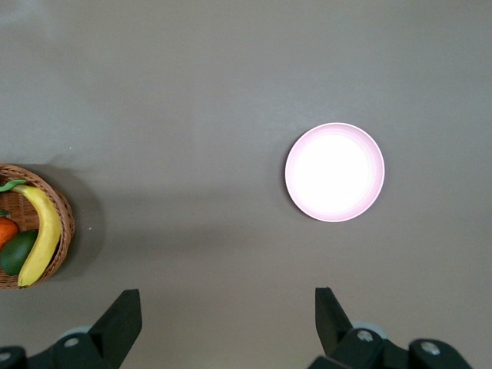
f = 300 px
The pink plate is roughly 19.4 cm across.
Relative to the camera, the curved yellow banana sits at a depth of 55.5 cm.
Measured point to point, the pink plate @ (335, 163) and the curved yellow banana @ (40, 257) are 59.5 cm apart.
